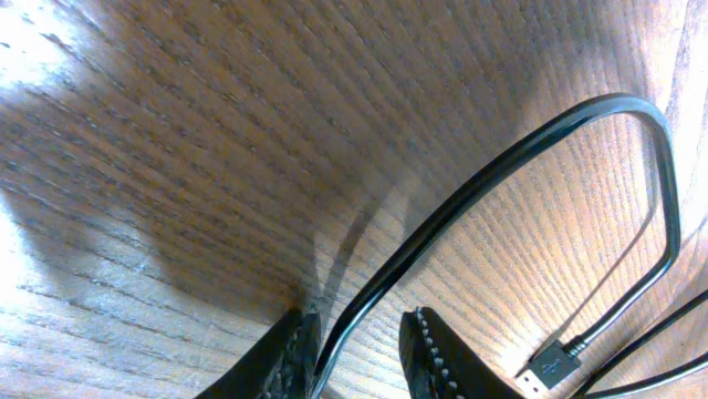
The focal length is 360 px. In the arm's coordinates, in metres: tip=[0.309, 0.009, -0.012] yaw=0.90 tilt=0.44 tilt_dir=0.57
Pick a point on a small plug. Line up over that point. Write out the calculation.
Small plug: pixel (551, 366)
Going straight down, the gripper lands at: (349, 321)
Gap right in the picture ≈ 0.115 m
Gap up in the picture ≈ -0.097 m
Picture right, in the arm's axes = (cos(yaw), sin(yaw)) = (cos(0.90), sin(0.90)) = (0.622, 0.783)
Picture up, in the arm's axes = (-sin(yaw), cos(yaw)) = (-0.783, 0.622)
Move = gap right · picture right + gap up · picture up = 0.115 · (0.622, 0.783) + (-0.097) · (-0.783, 0.622) = (0.147, 0.030) m
Target = tip + move = (0.309, 0.009) + (0.147, 0.030) = (0.456, 0.039) m
Distance to move = √(0.147² + 0.030²) = 0.150 m
Lined up before moving (within 0.02 m)? 0.150 ≥ 0.02, so no
